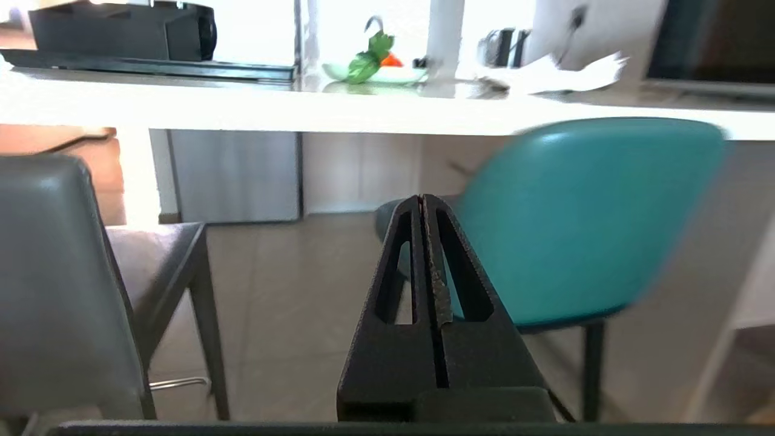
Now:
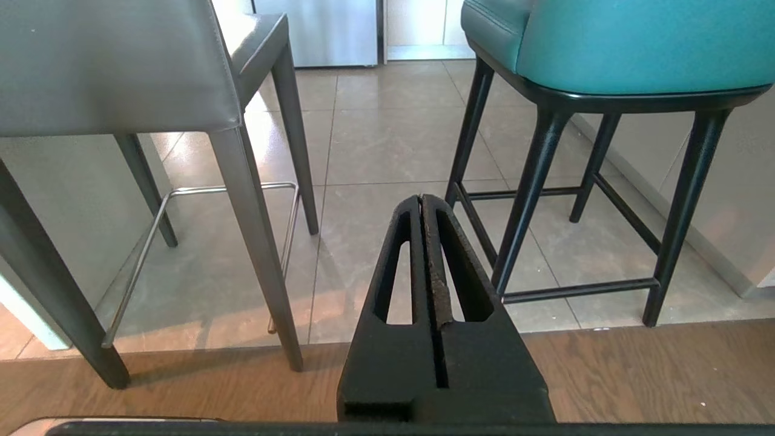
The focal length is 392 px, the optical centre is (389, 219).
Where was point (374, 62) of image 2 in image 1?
[295, 216]
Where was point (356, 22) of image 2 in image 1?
[278, 182]
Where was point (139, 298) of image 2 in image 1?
out of view
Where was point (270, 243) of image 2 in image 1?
out of view
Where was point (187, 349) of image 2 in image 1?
out of view
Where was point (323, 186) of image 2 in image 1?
[239, 366]
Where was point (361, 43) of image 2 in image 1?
[282, 200]
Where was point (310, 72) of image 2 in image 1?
[228, 228]
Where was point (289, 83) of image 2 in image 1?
[205, 285]
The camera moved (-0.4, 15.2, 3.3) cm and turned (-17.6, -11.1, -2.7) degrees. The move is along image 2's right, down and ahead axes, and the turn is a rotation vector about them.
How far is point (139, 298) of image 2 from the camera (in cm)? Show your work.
In image 1: out of view, so can't triangulate
Depth: about 94.6 cm
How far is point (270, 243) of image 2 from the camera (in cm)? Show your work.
In image 1: out of view, so can't triangulate
Depth: about 60.5 cm
